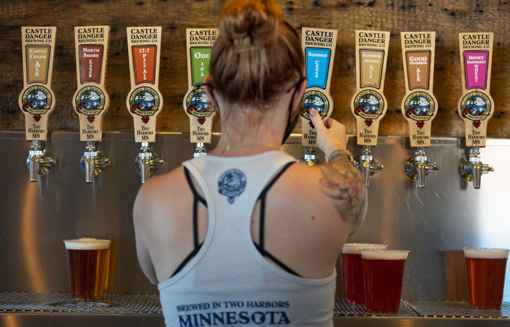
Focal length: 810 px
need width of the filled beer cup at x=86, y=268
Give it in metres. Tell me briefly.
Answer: I'd estimate 0.08 m.
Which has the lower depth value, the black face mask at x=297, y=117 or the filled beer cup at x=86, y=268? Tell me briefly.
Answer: Going with the black face mask.
